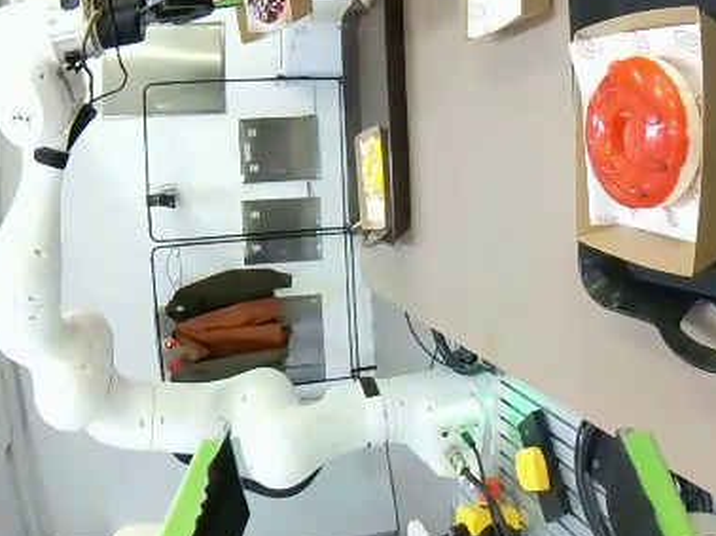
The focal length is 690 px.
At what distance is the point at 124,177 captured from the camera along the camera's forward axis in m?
4.295

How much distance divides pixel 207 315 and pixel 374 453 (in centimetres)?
151.1

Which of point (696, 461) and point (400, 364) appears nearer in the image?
point (696, 461)

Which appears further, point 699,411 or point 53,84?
point 53,84

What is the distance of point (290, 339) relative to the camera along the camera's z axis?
14.795 feet

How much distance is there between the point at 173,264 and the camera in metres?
4.381

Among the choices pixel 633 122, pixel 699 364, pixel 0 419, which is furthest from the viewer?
pixel 0 419

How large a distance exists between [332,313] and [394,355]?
627 millimetres

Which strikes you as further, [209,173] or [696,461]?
[209,173]

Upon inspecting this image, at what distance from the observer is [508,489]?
1015 mm

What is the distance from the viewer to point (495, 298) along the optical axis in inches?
27.31

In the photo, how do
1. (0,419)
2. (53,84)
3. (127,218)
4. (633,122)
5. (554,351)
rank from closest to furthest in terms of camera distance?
(633,122) < (554,351) < (53,84) < (0,419) < (127,218)

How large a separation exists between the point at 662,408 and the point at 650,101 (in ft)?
0.686

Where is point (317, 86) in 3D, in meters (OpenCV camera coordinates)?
(-0.284, -1.221, 4.511)

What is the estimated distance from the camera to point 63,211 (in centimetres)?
422.1

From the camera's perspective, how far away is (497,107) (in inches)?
25.56

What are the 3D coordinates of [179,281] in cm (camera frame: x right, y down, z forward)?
(-117.3, 8.8, 439.6)

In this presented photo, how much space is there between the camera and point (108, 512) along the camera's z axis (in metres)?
4.345

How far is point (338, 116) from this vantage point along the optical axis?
4548 millimetres

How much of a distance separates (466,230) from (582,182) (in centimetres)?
30.7

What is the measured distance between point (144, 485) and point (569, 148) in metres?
4.484

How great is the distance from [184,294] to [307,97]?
1.536 metres

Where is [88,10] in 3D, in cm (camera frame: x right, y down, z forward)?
(-30.8, -28.7, 69.7)
